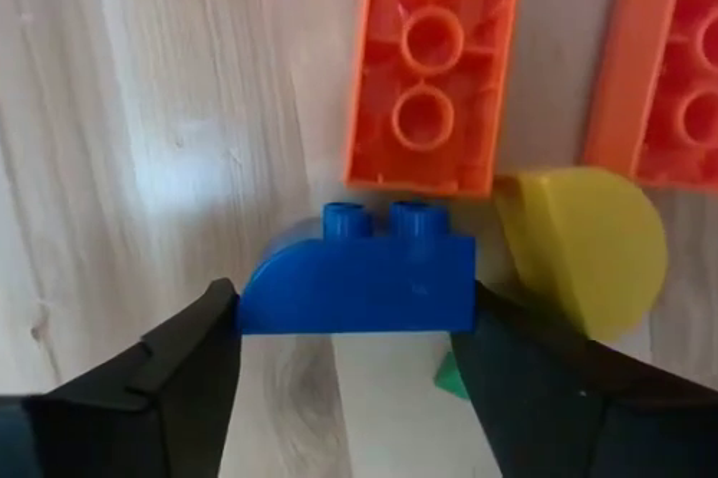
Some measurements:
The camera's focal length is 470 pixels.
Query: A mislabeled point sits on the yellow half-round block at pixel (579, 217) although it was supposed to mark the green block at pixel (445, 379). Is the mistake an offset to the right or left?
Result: right
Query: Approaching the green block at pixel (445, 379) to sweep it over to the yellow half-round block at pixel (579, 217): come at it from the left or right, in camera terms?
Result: left
